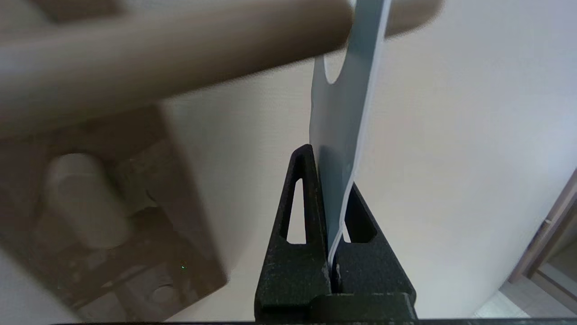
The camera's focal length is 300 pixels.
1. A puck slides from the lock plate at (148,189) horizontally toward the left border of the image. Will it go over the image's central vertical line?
no
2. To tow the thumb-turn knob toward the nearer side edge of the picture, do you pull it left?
yes
